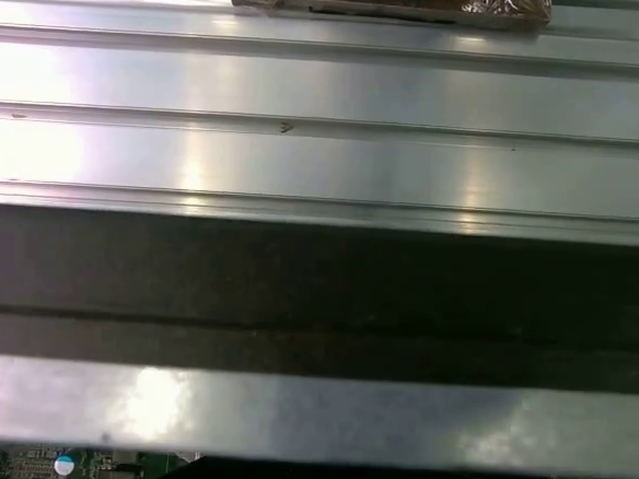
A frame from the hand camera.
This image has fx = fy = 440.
Q1. Distance of the spot at pixel (x=479, y=198) relative to the spot at pixel (x=437, y=60) in cm? Leave out the unit.
A1. 7.4

Q2. Measure the straight-line distance from the spot at pixel (x=349, y=16) to the spot at pixel (x=534, y=62). Answer in cm. Leave out the unit.
A2. 9.8

Q3. Camera-to-spot at pixel (x=381, y=223) range in cm? Leave out the unit.
A3. 21.7

Q4. please estimate depth for the spot at pixel (x=534, y=62)
Answer in cm. Leave out the unit.
A4. 22.5

